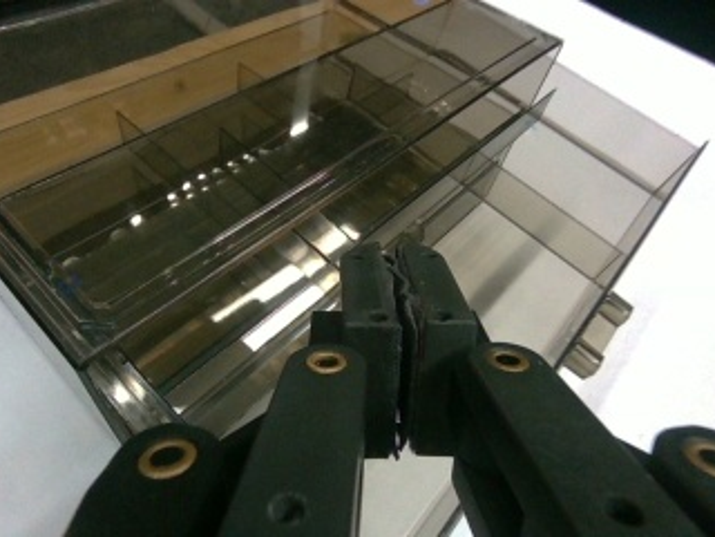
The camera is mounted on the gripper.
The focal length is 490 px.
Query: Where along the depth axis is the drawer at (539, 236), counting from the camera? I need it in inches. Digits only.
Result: 11.5
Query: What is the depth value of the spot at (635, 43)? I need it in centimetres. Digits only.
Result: 47.9
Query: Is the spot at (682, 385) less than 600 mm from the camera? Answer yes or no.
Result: yes
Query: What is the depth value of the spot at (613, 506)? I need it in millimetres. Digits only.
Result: 50
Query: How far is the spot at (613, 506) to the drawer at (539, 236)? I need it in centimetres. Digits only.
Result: 25.8
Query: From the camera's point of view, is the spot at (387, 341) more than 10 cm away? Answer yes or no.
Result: no
